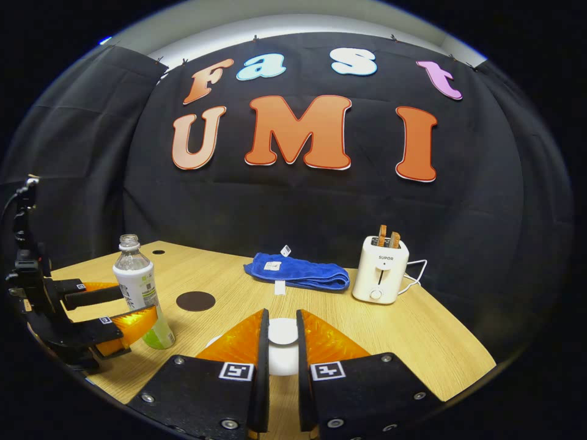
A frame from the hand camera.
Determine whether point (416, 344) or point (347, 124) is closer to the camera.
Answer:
Point (416, 344).
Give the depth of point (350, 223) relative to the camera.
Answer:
58.8 centimetres.
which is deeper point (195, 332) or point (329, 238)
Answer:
Point (329, 238).
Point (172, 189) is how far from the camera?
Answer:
70.8 centimetres.
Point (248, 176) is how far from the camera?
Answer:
63.1 centimetres.
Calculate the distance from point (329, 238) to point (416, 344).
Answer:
44.6 centimetres.
